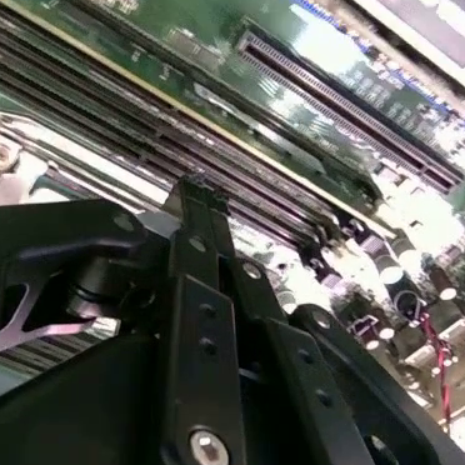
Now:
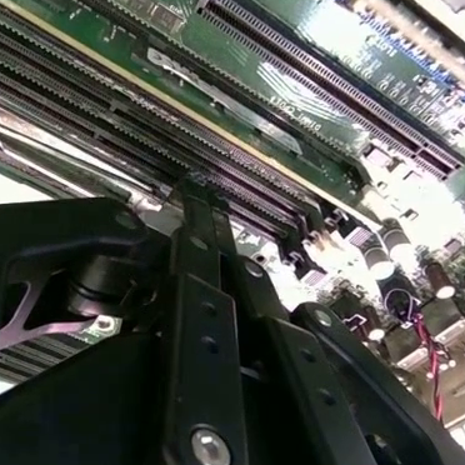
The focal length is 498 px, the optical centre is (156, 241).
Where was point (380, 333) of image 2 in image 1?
[390, 332]
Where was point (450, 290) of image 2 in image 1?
[452, 292]
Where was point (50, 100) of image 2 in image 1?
[101, 126]
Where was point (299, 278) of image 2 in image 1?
[320, 282]
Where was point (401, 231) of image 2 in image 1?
[408, 240]
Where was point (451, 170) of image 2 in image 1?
[452, 186]
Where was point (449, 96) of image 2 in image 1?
[448, 122]
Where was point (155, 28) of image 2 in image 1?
[196, 65]
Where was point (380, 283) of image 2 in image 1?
[389, 286]
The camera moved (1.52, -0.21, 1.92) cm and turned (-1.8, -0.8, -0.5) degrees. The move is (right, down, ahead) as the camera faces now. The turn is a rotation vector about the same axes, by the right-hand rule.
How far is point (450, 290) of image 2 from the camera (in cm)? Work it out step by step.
In image 1: (452, 292)
Lens distortion: small
With the camera's turn undone = (452, 292) rotated by (1.8, 0.8, 0.5) degrees = (460, 279)
Disparity in y = 279 − 290 = -11 px
Pixels from centre = 279 − 241 = 38 px
Depth = (focal length × move down − pixels from centre × move ahead) ÷ disparity = (498 × (-0.21) − 38 × 1.92) ÷ (-11) = (-104.58 − 72.96) ÷ (-11) = -177.54 ÷ (-11) = 16.1 cm
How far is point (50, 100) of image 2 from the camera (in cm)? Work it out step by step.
In image 1: (101, 126)
Lens distortion: small
With the camera's turn undone = (101, 126) rotated by (1.8, 0.8, 0.5) degrees = (109, 109)
Disparity in x = 109 − 50 = 59 px
Pixels from centre = 109 − 156 = -47 px
Depth = (focal length × move right − pixels from centre × move ahead) ÷ disparity = (498 × 1.52 − (-47) × 1.92) ÷ 59 = (756.96 − (-90.24)) ÷ 59 = 847.2 ÷ 59 = 14.4 cm
